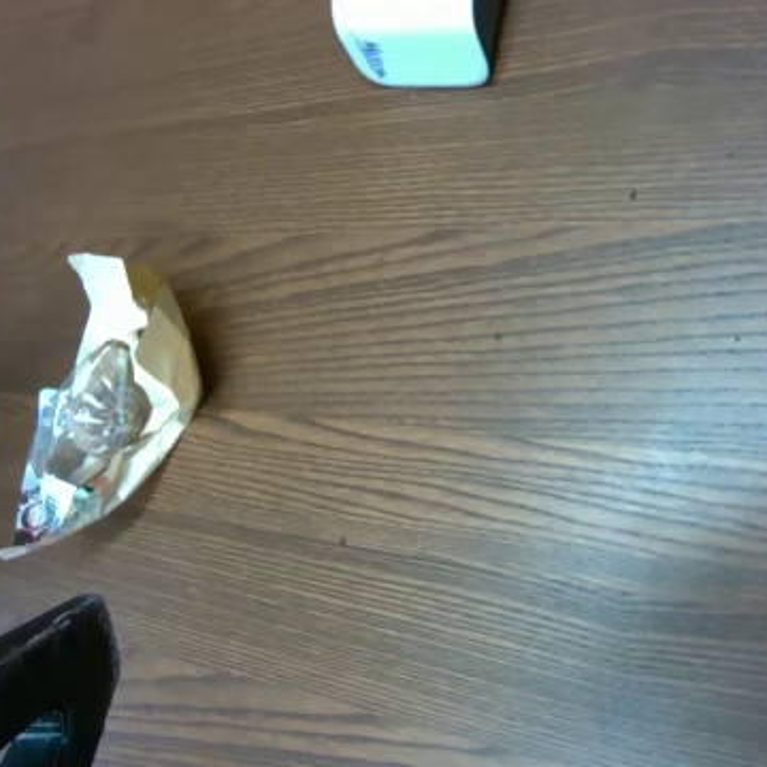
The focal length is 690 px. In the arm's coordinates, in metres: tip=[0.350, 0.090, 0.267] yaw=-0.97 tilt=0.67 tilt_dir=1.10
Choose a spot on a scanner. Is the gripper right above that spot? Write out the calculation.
Scanner: pixel (418, 39)
Going straight down, the gripper lands at: (639, 526)
Error right in the picture ≈ -0.111 m
Error up in the picture ≈ 0.274 m
Picture right, in the arm's axes = (cos(yaw), sin(yaw)) = (cos(-0.97), sin(-0.97)) = (0.565, -0.825)
Picture up, in the arm's axes = (-sin(yaw), cos(yaw)) = (0.825, 0.565)
Move = error right × picture right + error up × picture up = -0.111 × (0.565, -0.825) + 0.274 × (0.825, 0.565) = (0.163, 0.246) m
New position = tip + move = (0.350, 0.090) + (0.163, 0.246) = (0.513, 0.336) m
Length of the move = √(0.163² + 0.246²) = 0.295 m
Lined up (within 0.02 m)? 0.295 ≥ 0.02, so no
